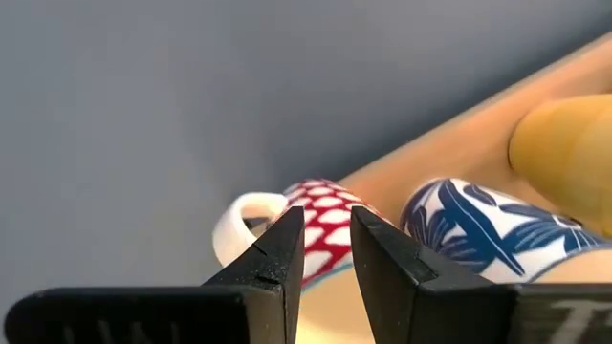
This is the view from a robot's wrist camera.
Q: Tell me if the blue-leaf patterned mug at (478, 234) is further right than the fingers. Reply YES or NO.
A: YES.
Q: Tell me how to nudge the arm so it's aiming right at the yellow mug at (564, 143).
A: About 15 cm to the right and 0 cm up.
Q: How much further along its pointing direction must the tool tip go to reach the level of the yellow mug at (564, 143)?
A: 9 cm forward.
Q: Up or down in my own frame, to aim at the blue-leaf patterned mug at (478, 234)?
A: Down, in the image.
